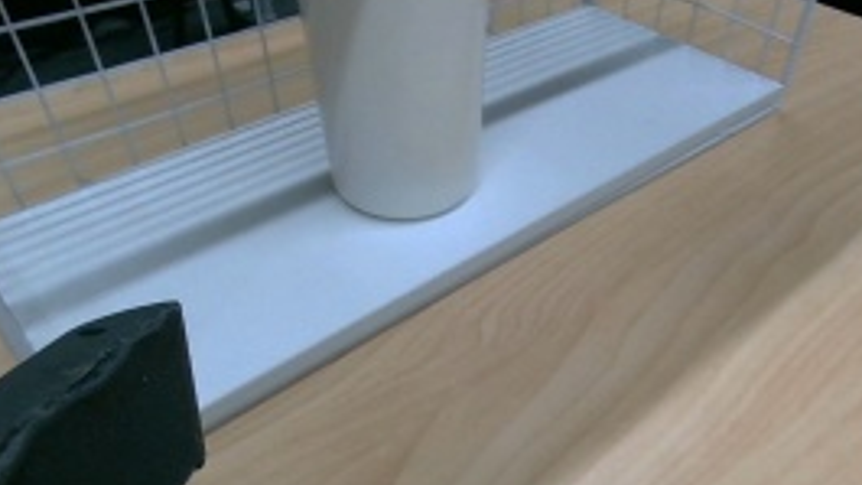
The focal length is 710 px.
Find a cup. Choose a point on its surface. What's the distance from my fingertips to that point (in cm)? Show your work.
Where the fingertips would meet: pixel (557, 354), depth: about 11.2 cm
Cup: pixel (395, 4), depth: about 23.3 cm
Forward = object depth - fingertip depth = 23.3 - 11.2 = 12.1 cm
Right of the fingertips: about -4.3 cm
Down from the fingertips: about -11.4 cm
Distance = sqrt(forward^2 + right^2 + down^2) = sqrt(12.1^2 + (-4.3)^2 + (-11.4)^2) = 17.2 cm
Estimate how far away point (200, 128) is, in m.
0.377
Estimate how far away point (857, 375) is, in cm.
27.0
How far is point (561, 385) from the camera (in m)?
0.261
